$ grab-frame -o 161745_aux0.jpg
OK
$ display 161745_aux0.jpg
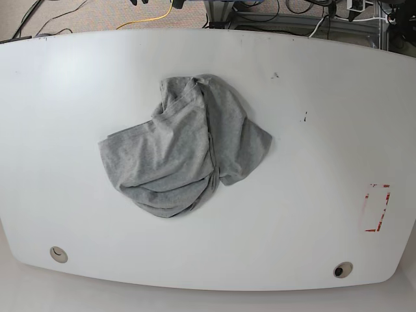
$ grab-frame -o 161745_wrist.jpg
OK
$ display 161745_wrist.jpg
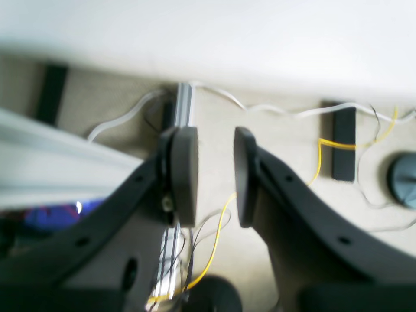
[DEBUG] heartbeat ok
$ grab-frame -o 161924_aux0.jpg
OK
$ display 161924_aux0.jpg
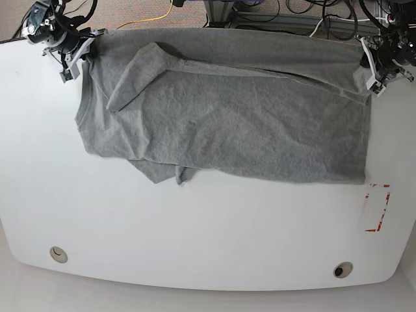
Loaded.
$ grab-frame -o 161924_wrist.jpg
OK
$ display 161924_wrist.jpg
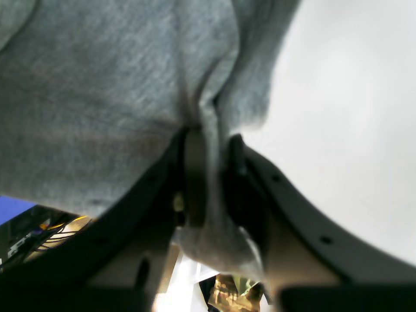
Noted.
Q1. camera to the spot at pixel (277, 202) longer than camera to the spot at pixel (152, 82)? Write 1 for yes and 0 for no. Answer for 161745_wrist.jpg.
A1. 0

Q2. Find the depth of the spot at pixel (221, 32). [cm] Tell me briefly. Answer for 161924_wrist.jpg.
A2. From the lens, the spot at pixel (221, 32) is about 11 cm away.

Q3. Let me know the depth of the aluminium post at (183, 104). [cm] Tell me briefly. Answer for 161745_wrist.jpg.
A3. The camera sees the aluminium post at (183, 104) at a depth of 87 cm.

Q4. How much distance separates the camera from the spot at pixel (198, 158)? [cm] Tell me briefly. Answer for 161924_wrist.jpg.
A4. From where the picture was taken, the spot at pixel (198, 158) is about 9 cm away.

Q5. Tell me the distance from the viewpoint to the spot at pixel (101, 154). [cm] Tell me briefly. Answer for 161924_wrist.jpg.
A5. Seen from the camera, the spot at pixel (101, 154) lies at a depth of 13 cm.

